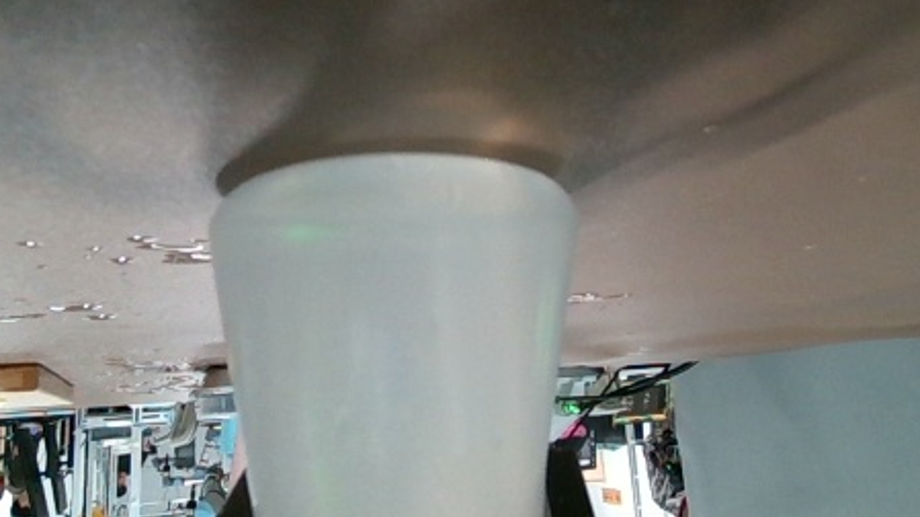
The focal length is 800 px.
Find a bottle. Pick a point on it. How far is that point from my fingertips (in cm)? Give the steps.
Where the fingertips would meet: at (415, 483), depth: about 16.4 cm
Bottle: at (392, 376), depth: about 11.9 cm
Ahead = object depth - fingertip depth = 11.9 - 16.4 = -4.5 cm
Right of the fingertips: about 0.0 cm
Down from the fingertips: about -3.2 cm
Distance = sqrt(ahead^2 + right^2 + down^2) = sqrt((-4.5)^2 + 0.0^2 + (-3.2)^2) = 5.5 cm
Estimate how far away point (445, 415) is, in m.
0.119
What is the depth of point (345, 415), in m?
0.119
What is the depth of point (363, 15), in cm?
8.4
